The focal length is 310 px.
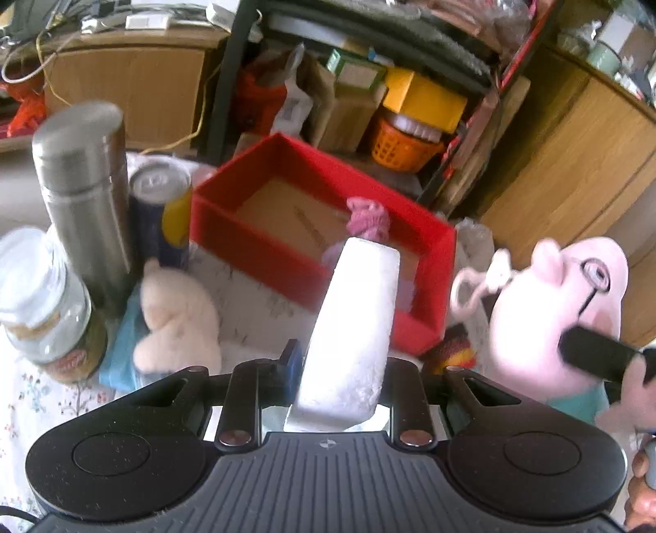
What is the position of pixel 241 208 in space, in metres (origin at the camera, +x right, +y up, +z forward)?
(-0.107, 0.086, 0.368)

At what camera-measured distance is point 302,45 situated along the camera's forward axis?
580 millimetres

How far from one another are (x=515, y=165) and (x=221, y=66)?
0.80 m

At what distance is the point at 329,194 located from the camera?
0.42 m

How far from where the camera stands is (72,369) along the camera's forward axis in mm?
159

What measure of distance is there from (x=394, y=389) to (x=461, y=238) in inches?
28.77

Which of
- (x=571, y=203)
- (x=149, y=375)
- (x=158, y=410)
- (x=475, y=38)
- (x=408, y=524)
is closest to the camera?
(x=408, y=524)

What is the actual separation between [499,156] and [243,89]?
29.42 inches

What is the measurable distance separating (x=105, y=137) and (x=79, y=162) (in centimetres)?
1.9

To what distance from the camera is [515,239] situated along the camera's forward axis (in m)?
0.72

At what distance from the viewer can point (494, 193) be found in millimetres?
805

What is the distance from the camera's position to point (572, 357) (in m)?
0.09

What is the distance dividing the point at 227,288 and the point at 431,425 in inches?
10.64

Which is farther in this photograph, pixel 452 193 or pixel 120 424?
pixel 452 193

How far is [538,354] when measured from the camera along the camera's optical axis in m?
0.10

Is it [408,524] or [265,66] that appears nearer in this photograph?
[408,524]

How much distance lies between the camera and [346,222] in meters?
0.41

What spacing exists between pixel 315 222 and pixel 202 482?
0.37 m

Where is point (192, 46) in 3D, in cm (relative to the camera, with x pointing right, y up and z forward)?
(-25.3, 43.2, 41.3)

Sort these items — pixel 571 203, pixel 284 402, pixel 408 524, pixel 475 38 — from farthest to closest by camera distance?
1. pixel 571 203
2. pixel 475 38
3. pixel 284 402
4. pixel 408 524

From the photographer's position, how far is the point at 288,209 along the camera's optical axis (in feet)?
1.29

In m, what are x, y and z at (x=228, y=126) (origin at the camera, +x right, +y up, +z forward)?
(-0.212, 0.322, 0.577)

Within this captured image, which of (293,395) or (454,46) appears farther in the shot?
(454,46)
